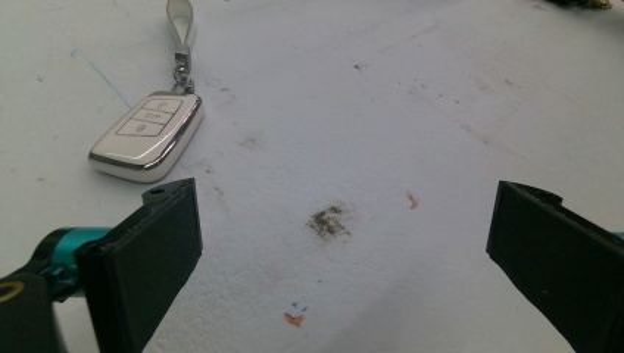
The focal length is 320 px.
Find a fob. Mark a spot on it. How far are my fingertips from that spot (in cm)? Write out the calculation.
Where the fingertips would meet: pixel (339, 197), depth ≈ 11.4 cm
Fob: pixel (136, 153), depth ≈ 16.8 cm
Forward = object depth − fingertip depth = 16.8 − 11.4 = 5.4 cm
Right of the fingertips ≈ -10.3 cm
Down from the fingertips ≈ -2.0 cm
Straight-line distance = √(forward² + right² + down²) = √(5.4² + (-10.3)² + (-2.0)²) = 11.8 cm
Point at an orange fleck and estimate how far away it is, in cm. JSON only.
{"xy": [295, 321], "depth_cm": 14.4}
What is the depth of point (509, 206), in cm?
8.5
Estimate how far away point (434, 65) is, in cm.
29.7
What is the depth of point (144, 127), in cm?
18.0
